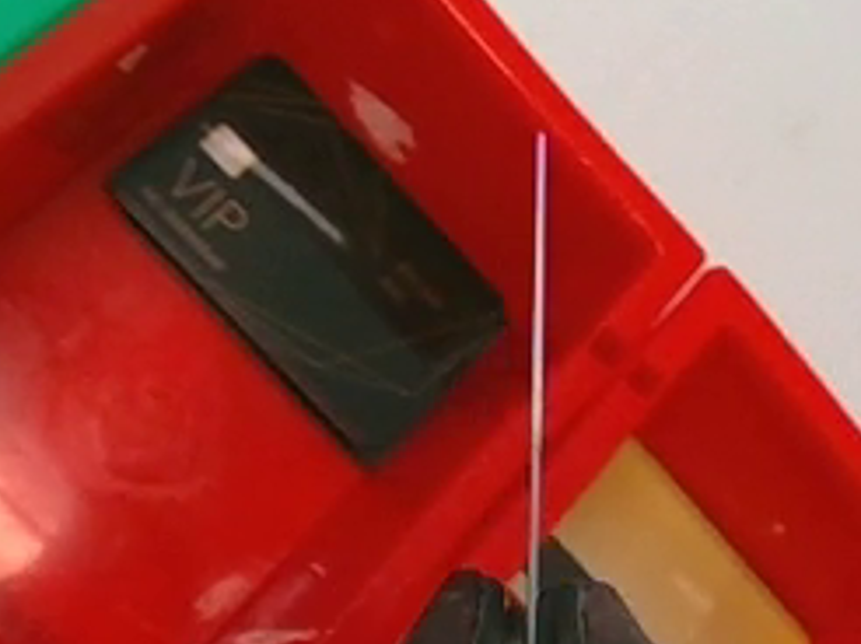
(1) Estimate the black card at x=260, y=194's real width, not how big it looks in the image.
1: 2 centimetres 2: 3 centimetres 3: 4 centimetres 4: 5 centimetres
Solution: 4: 5 centimetres
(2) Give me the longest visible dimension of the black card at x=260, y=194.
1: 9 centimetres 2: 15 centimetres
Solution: 1: 9 centimetres
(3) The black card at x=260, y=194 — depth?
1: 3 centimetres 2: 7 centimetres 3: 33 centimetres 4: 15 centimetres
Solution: 3: 33 centimetres
